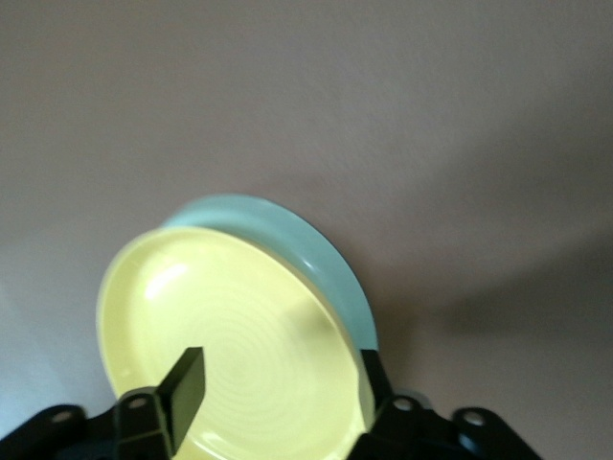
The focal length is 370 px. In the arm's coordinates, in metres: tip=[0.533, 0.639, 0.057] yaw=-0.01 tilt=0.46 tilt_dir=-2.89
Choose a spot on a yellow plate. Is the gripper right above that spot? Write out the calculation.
Yellow plate: pixel (288, 395)
Spot straight below the gripper: (316, 330)
Gap right in the image ~ -0.019 m
Gap up in the image ~ -0.046 m
Image right, in the arm's axes = (cos(yaw), sin(yaw)) = (cos(-0.01), sin(-0.01)) = (1.000, -0.010)
Image up, in the arm's axes = (-sin(yaw), cos(yaw)) = (0.010, 1.000)
Move = gap right * image right + gap up * image up = -0.019 * (1.000, -0.010) + (-0.046) * (0.010, 1.000) = (-0.019, -0.046) m
Target = tip + move = (0.533, 0.639) + (-0.019, -0.046) = (0.514, 0.593) m
Length of the move = sqrt((-0.019)**2 + (-0.046)**2) = 0.050 m
Lined up (within 0.02 m)? 0.050 >= 0.02, so no
